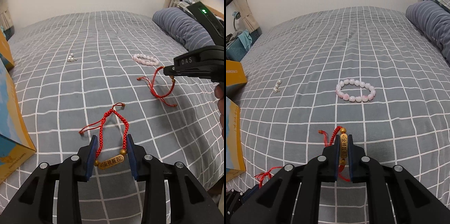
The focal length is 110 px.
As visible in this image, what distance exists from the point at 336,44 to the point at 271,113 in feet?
1.061

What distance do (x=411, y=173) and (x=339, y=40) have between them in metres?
0.468

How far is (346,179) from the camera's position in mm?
140

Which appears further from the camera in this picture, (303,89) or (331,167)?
(303,89)

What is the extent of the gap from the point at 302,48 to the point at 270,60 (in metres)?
0.181

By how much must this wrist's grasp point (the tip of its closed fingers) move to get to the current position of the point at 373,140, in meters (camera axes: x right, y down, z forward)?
(0.048, 0.009, 0.033)

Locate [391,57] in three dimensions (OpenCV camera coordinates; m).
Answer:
(0.160, -0.168, 0.265)

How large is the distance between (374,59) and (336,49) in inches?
5.43

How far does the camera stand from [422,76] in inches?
8.23

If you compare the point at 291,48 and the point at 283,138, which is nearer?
the point at 283,138

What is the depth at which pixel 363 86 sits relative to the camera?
0.698ft

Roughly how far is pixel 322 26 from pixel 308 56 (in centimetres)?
37.5

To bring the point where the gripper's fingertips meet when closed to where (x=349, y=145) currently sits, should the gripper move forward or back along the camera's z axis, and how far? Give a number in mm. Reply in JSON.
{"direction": "back", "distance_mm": 30}

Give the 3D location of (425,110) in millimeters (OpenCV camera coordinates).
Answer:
(182, -4, 165)

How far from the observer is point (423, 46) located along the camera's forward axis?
0.297 metres

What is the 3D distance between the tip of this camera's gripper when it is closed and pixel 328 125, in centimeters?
6.4

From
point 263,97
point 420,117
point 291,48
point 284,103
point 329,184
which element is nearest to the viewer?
point 329,184

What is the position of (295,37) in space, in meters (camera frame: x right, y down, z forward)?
(-0.262, -0.437, 0.480)

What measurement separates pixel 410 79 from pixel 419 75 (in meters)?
0.047

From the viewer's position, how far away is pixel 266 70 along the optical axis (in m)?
0.345

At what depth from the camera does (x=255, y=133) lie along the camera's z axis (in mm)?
203

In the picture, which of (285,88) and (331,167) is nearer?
(331,167)

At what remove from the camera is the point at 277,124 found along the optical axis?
0.202 metres

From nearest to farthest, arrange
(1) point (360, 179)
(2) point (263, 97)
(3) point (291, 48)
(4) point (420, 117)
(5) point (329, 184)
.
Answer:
(1) point (360, 179) → (5) point (329, 184) → (4) point (420, 117) → (2) point (263, 97) → (3) point (291, 48)

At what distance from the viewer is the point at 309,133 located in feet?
0.601

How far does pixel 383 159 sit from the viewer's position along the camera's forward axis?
0.144 meters

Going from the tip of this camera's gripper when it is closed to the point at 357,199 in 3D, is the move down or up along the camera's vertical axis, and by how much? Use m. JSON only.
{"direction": "down", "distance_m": 0.099}
